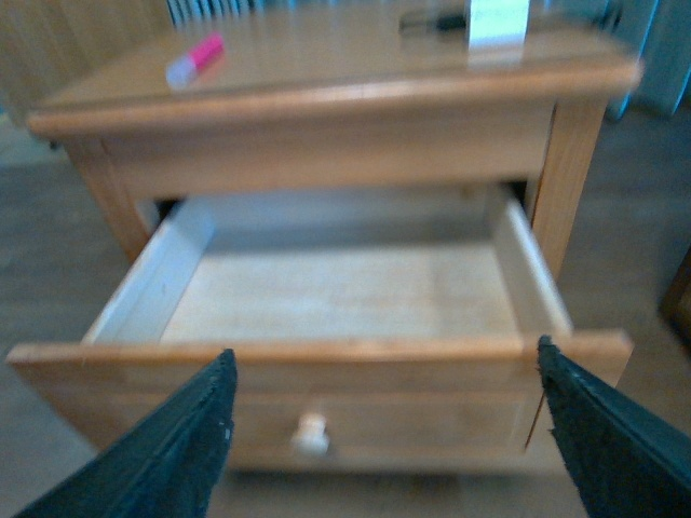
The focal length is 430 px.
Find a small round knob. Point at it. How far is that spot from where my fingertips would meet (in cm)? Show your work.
Where the fingertips would meet: at (379, 360), depth ≈ 10.0 cm
Small round knob: at (312, 433), depth ≈ 28.3 cm
Forward = object depth − fingertip depth = 28.3 − 10.0 = 18.3 cm
Right of the fingertips ≈ -3.0 cm
Down from the fingertips ≈ 8.9 cm
Distance = √(forward² + right² + down²) = √(18.3² + (-3.0)² + 8.9²) = 20.6 cm
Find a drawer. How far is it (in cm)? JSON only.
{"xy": [432, 417], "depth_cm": 27.5}
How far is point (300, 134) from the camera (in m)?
0.355
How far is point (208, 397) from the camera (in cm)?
8.2
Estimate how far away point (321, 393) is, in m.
0.267
